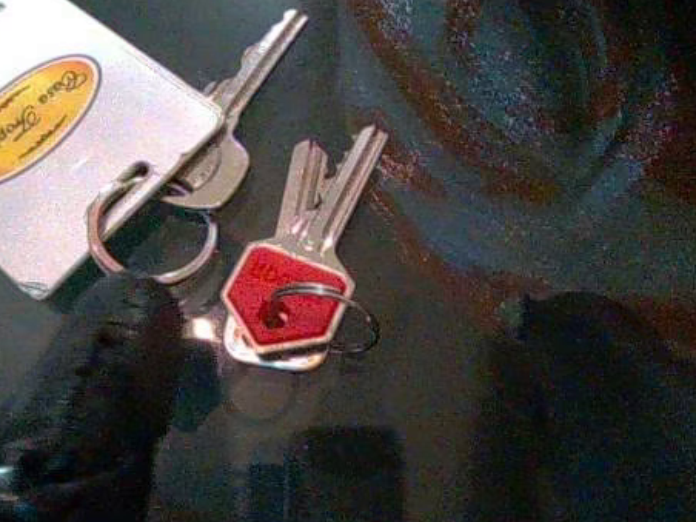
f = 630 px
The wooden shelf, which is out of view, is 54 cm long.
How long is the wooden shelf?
The wooden shelf is 54 cm long.
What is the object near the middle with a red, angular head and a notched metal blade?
It is a key.
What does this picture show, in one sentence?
It shows metal keys on rings, one set with a white tag, lying on a dark reflective surface near dark gripper fingers.
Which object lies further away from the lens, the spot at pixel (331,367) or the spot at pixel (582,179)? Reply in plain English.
the spot at pixel (582,179)
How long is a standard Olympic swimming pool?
50 meters
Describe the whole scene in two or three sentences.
Several metal keys lie on a dark, shiny surface, some with a red head and a thin ring, and another beside a white tag with a yellow oval logo and a larger ring. Dark gripper fingers reach in from the lower part of the picture. The surface shows reflections and a reddish-brown swirl near the top right.
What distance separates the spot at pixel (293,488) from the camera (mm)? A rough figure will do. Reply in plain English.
115 mm.
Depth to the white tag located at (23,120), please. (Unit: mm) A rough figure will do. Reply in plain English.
Depth: 136 mm.
